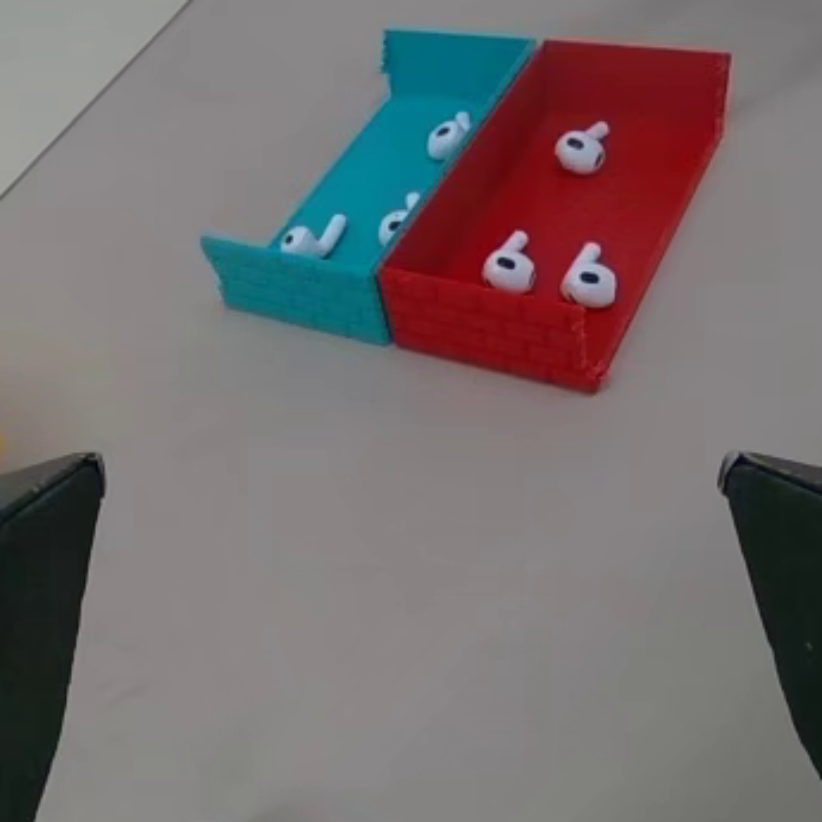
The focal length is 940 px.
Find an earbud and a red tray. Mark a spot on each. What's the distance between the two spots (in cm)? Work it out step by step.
Earbud: at (580, 151), depth ≈ 34.8 cm
Red tray: at (661, 96), depth ≈ 36.0 cm
Offset across the image ≈ 4.3 cm
Depth offset = 36.0 - 34.8 = 1.2 cm
Distance = √(offset across the image² + depth offset²) = √(4.3² + 1.2²) = 4.5 cm
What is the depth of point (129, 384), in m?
0.338
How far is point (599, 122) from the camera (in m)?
0.374
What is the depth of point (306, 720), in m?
0.242
